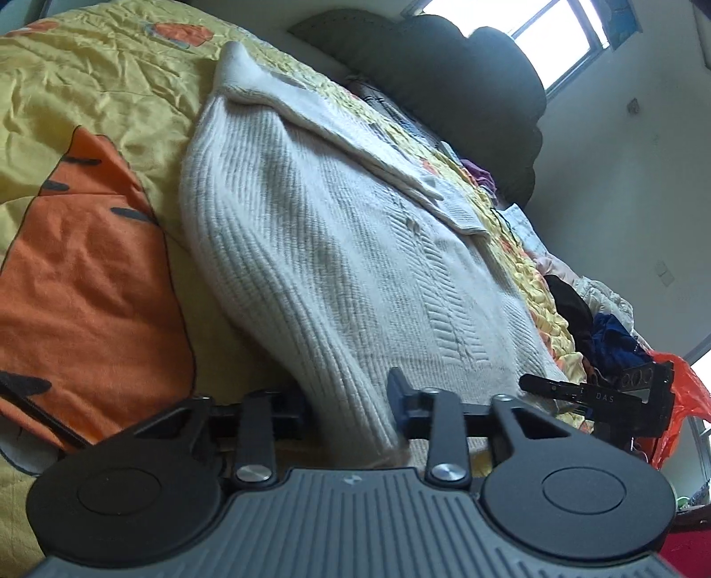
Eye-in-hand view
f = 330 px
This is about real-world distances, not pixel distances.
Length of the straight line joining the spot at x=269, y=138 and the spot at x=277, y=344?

19.7 cm

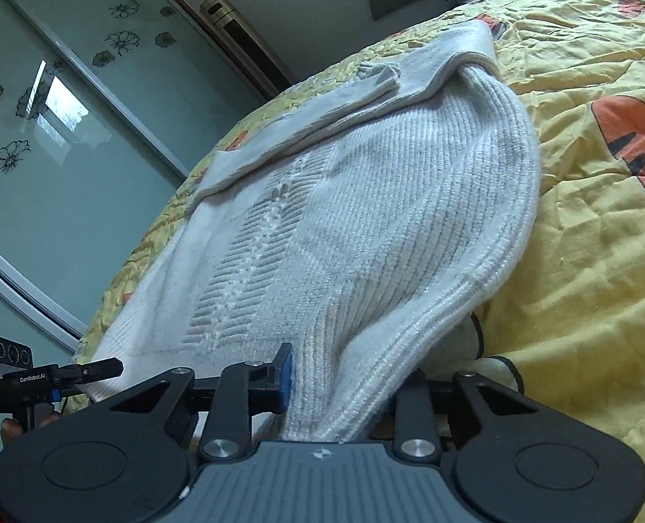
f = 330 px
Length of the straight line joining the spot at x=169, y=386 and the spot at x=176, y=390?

0.3 cm

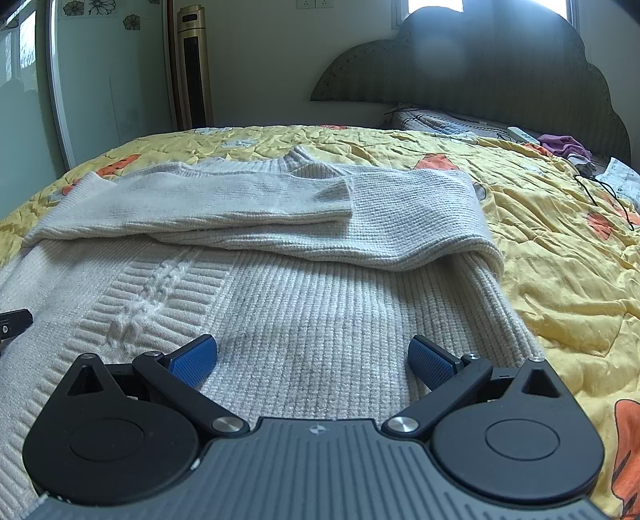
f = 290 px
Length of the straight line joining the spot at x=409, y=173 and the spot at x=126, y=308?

27.9 cm

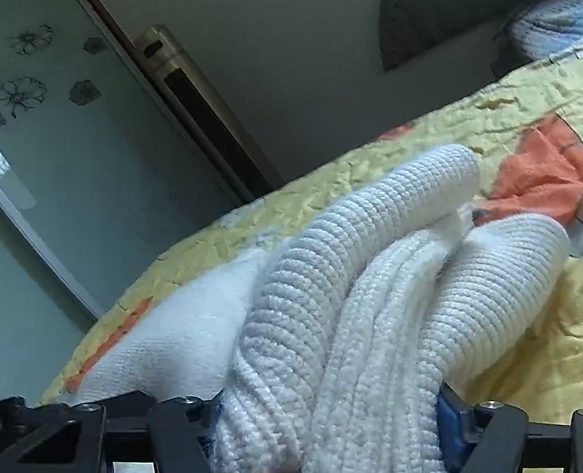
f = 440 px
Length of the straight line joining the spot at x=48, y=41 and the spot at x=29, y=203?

66.2 cm

